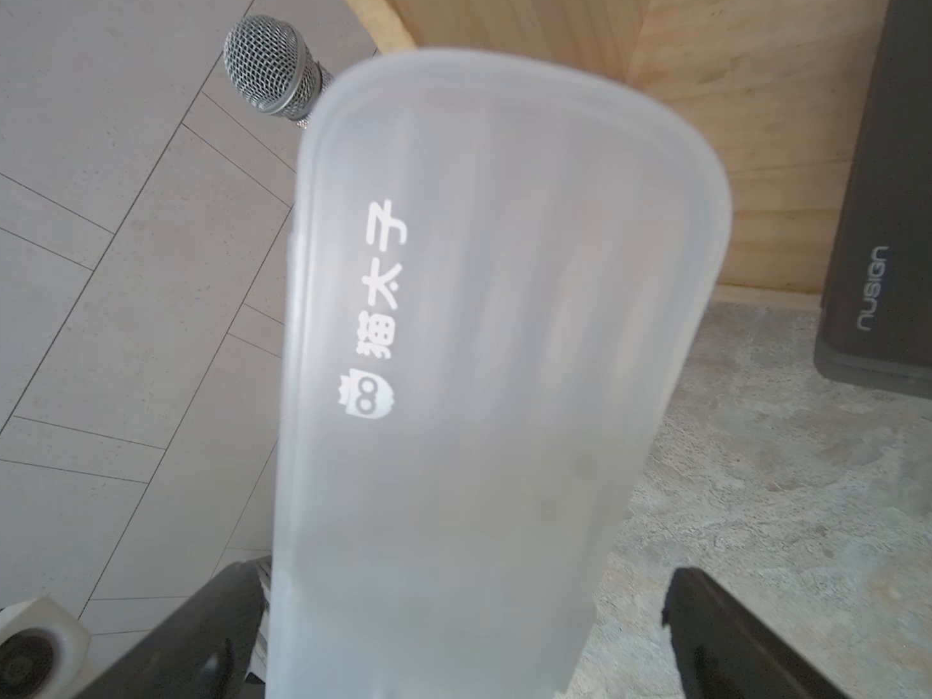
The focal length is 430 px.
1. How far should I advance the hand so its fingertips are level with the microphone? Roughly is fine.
In the pointing direction, the distance still to close between the jaws and the microphone is 230 mm.
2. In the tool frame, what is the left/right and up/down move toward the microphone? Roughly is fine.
Relative to where the gripper currently aims, the microphone lies 111 mm to the left and 105 mm up.
